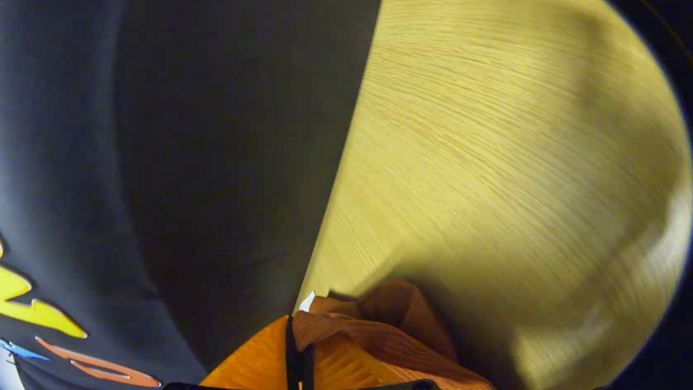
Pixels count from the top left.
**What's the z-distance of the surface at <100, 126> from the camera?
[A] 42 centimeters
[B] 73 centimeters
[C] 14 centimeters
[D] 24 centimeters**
[C]

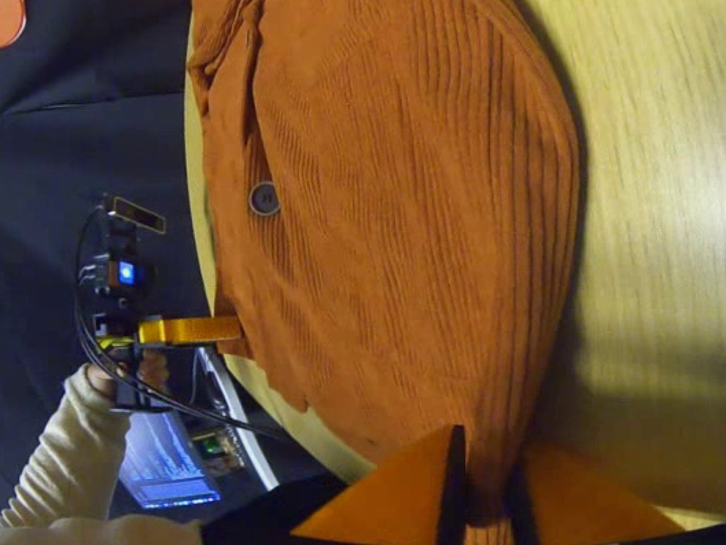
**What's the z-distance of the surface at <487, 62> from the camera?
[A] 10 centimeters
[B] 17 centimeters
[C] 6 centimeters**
[A]

